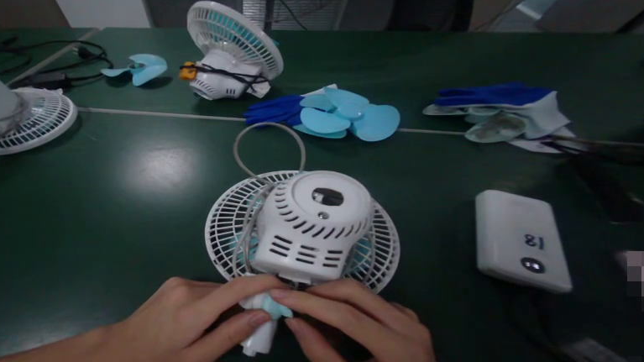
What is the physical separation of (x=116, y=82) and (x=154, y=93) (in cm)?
11.5

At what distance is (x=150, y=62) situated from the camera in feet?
1.841

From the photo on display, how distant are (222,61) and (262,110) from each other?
14.1cm

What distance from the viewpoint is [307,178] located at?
214mm

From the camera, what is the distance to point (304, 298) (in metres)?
0.187

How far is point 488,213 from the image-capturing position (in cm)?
41.2

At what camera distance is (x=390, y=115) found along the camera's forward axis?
539mm

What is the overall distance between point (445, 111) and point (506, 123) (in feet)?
0.333

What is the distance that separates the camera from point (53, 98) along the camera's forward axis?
1.199 feet

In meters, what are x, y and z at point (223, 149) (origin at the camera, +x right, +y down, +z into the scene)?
(-0.182, -0.083, 0.475)

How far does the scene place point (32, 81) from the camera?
442 mm

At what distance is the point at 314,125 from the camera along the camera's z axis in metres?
0.476

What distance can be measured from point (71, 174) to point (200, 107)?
1.071ft

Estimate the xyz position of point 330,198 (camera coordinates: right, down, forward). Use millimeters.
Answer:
(5, 17, 213)

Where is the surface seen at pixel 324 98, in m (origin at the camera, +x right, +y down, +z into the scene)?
(0.000, -0.195, 0.506)

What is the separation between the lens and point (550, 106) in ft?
1.918
